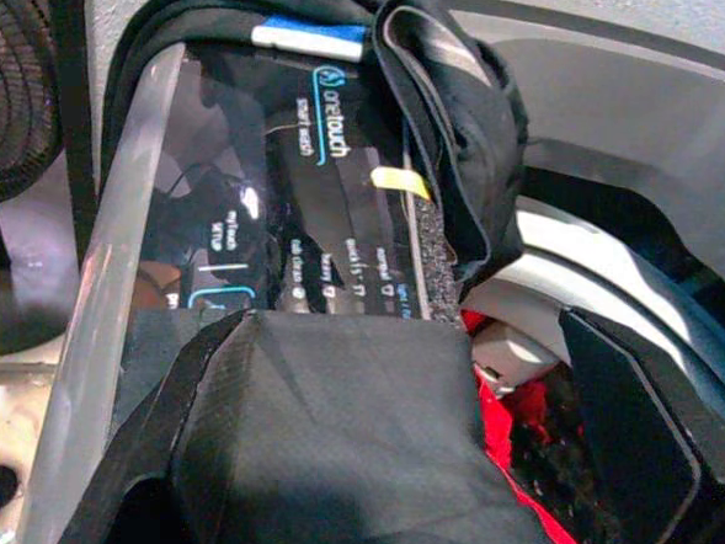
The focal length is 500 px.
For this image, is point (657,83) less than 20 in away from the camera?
yes
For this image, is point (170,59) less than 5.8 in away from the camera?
no
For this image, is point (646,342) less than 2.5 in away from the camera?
no
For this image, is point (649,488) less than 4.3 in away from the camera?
yes
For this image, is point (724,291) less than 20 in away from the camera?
yes
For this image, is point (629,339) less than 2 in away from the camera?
no
